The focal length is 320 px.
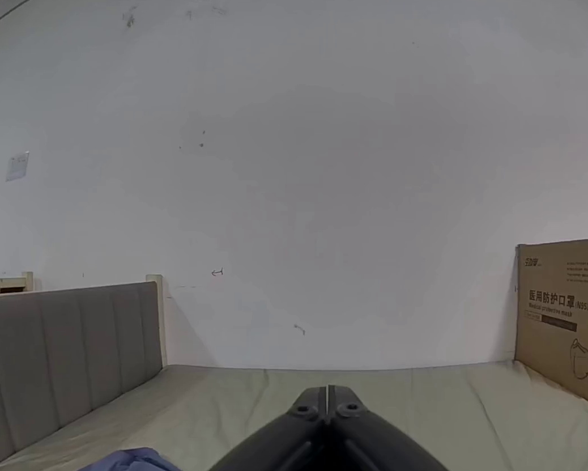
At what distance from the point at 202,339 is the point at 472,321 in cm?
113.8

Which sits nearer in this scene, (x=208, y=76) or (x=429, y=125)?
(x=429, y=125)

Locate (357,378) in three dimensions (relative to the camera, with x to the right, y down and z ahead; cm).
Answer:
(22.7, 52.2, 108.2)

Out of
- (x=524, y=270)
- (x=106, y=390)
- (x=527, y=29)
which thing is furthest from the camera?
(x=527, y=29)

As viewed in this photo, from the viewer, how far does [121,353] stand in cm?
95.1

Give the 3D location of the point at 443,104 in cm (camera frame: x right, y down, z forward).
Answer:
(65.0, -59.4, 125.6)

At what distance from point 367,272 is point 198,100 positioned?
108.2cm

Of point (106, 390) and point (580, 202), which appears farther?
point (580, 202)

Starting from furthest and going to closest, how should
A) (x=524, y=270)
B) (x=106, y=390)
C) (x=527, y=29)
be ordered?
(x=527, y=29) → (x=524, y=270) → (x=106, y=390)

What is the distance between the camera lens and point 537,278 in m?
1.000

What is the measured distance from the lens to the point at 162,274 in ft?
4.361

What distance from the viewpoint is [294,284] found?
4.149ft

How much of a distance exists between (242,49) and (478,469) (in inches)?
69.61

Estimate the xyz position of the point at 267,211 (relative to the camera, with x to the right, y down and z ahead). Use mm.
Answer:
(-107, -97, 1304)

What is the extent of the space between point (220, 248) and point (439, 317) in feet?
3.085

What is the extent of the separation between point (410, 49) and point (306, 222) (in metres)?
0.969

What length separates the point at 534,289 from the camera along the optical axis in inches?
40.00

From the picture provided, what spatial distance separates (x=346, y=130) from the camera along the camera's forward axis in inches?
51.06

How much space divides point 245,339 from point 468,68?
5.238 ft

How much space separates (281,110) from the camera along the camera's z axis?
1.338 meters

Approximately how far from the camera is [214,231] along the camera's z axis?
1.321m

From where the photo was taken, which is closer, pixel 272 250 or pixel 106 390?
pixel 106 390

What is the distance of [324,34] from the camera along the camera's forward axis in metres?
1.356
